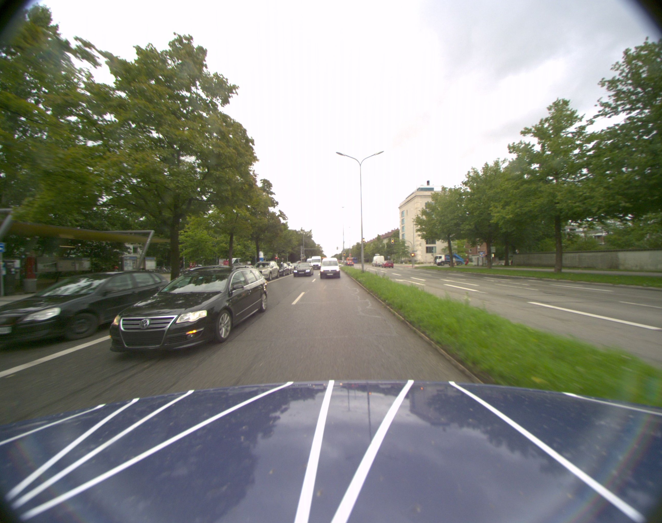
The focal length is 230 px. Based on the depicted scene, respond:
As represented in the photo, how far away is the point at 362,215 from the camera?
19.5 meters

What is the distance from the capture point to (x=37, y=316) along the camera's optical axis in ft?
15.4

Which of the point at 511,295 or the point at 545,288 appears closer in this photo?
the point at 511,295

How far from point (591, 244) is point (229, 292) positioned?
139 ft

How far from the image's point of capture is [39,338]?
180 inches

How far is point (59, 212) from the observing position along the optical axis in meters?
8.54

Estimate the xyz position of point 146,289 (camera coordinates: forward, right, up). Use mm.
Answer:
(7398, -5828, -885)

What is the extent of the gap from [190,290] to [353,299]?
586 centimetres

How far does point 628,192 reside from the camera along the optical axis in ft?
38.9

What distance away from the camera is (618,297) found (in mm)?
9353

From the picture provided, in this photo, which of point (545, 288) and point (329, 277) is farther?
point (329, 277)

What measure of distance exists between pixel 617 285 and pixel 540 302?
9.44m

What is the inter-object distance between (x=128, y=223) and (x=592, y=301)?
1406 inches

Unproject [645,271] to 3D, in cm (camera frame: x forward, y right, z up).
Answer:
(1810, 2452, -78)

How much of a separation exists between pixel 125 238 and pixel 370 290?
66.2 feet

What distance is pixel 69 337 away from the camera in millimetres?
5019

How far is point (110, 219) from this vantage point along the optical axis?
24.7 meters

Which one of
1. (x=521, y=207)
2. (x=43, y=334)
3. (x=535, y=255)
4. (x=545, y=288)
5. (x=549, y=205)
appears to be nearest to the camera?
(x=43, y=334)

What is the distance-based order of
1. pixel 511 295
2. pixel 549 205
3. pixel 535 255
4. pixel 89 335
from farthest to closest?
pixel 535 255, pixel 549 205, pixel 511 295, pixel 89 335

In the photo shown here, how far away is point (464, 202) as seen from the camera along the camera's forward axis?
26.1 metres

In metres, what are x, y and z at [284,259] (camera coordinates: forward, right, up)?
(79.97, -15.81, 0.45)

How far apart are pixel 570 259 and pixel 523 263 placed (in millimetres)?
7022

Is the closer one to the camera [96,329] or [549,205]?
[96,329]
